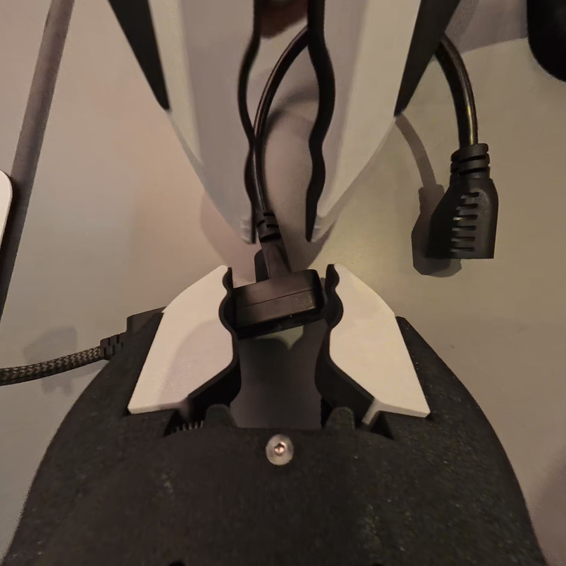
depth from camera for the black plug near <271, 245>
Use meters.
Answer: Depth: 0.145 m.
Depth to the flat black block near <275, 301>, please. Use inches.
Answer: I'd estimate 5.0 in.
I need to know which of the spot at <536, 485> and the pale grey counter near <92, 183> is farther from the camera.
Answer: The pale grey counter near <92, 183>, I'd say.
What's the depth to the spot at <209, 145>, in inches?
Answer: I'd estimate 3.1 in.
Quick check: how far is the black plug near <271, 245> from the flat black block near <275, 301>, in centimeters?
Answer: roughly 3.7 cm
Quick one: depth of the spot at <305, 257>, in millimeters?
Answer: Approximately 171 mm.
